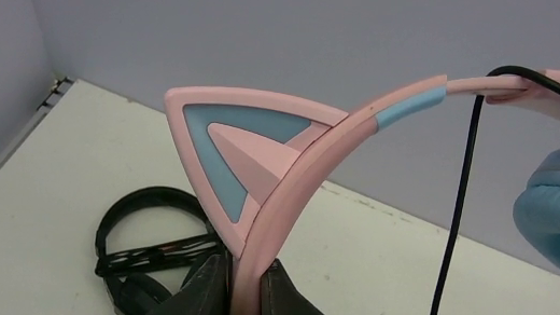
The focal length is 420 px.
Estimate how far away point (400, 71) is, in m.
0.484
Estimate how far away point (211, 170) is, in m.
0.123
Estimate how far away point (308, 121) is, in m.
0.120
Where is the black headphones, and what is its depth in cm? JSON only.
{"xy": [136, 293], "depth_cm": 45.2}
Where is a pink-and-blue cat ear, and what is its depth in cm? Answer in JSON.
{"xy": [239, 138], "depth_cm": 12.1}
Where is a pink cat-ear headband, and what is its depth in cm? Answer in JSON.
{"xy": [259, 151], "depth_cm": 12.1}
